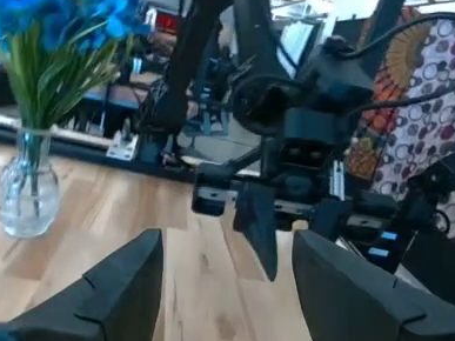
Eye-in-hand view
[INFO] the vase side relative to gripper (left/right): left
[INFO] the vase along-axis distance ahead of gripper: 29.8 cm
